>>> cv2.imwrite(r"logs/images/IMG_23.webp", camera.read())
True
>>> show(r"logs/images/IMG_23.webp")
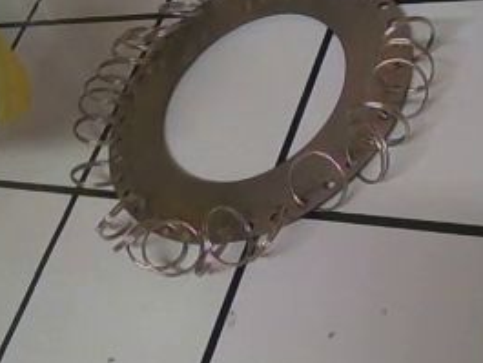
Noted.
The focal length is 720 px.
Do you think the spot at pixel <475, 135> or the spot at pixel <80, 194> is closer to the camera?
spot at pixel <475, 135>

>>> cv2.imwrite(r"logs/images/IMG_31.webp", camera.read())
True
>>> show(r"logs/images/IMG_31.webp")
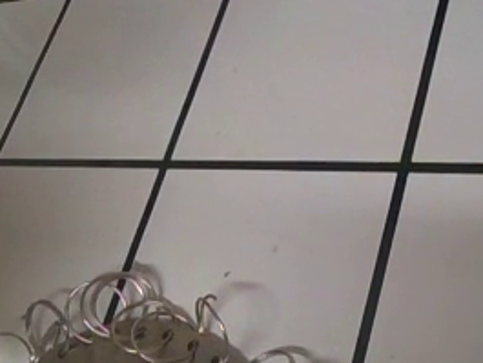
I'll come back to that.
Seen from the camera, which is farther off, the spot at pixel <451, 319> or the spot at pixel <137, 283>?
spot at pixel <137, 283>

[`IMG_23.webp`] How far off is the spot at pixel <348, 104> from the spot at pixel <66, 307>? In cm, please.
13.9

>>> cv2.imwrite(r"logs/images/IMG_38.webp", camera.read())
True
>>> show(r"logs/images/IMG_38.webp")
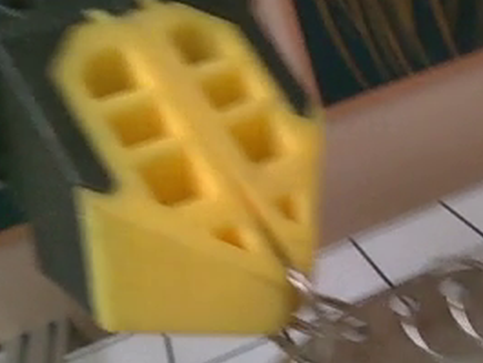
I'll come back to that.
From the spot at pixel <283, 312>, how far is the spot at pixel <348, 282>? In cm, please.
52.8

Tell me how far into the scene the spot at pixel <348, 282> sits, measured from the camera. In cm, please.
64.2

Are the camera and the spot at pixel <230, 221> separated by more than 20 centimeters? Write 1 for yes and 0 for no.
0

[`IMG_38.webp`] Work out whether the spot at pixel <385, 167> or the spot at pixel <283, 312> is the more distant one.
spot at pixel <385, 167>

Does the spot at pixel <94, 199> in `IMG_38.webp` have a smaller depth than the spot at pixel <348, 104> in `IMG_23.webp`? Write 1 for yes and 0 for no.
1

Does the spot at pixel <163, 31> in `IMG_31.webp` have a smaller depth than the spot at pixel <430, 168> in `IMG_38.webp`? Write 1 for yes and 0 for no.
1

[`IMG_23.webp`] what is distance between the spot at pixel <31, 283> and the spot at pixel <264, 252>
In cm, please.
11.3

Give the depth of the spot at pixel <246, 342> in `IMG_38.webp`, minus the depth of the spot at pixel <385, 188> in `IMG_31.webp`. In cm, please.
37.7

